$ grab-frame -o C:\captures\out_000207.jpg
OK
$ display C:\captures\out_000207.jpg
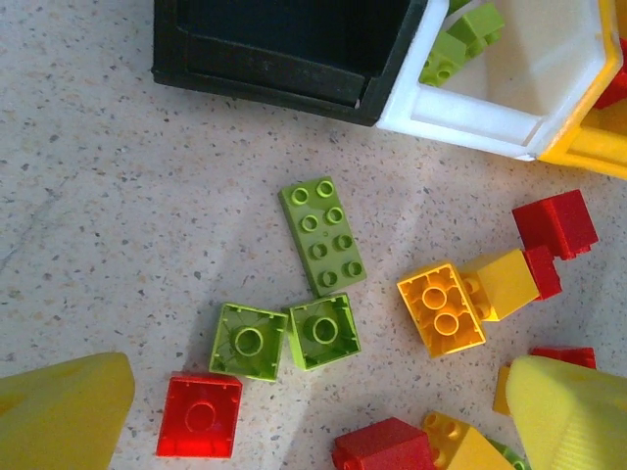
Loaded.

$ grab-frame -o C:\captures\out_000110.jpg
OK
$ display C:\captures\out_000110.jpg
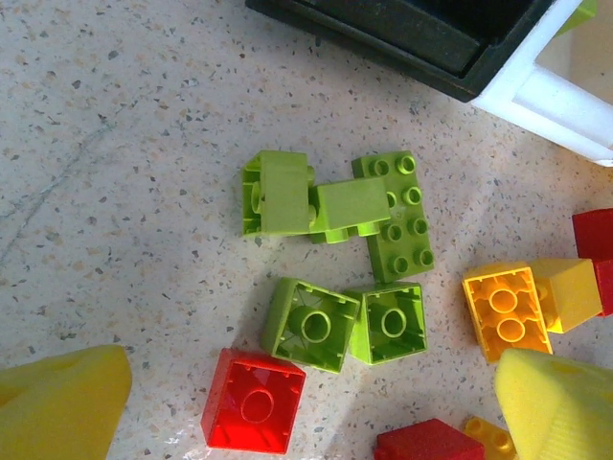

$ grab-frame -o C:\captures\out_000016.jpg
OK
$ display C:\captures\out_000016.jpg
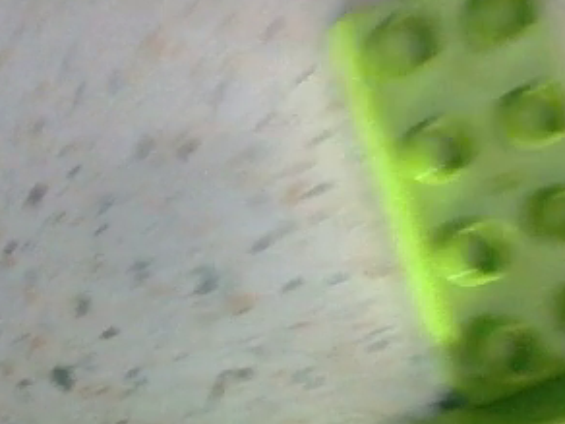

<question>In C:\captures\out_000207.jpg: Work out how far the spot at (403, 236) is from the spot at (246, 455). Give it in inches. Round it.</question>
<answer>About 6 inches.</answer>
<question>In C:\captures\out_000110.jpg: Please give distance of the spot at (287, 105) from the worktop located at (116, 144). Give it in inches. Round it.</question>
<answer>3 inches</answer>
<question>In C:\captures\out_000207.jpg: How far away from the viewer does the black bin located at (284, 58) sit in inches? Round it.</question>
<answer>Approximately 7 inches.</answer>
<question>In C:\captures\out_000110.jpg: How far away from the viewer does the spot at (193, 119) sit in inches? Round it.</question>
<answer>Around 6 inches.</answer>
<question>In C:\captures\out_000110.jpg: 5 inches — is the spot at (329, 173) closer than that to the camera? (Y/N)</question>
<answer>N</answer>
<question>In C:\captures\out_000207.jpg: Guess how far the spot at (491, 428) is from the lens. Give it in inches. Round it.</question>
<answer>9 inches from the camera.</answer>
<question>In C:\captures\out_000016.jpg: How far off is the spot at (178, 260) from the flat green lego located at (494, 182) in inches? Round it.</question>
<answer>2 inches</answer>
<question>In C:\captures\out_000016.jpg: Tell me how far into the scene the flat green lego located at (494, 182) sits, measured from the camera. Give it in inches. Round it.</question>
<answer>Looks like 4 inches.</answer>
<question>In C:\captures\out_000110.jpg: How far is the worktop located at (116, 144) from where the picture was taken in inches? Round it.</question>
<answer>The depth is 6 inches.</answer>
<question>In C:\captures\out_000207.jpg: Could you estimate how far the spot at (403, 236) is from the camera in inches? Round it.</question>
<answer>Depth: 10 inches.</answer>
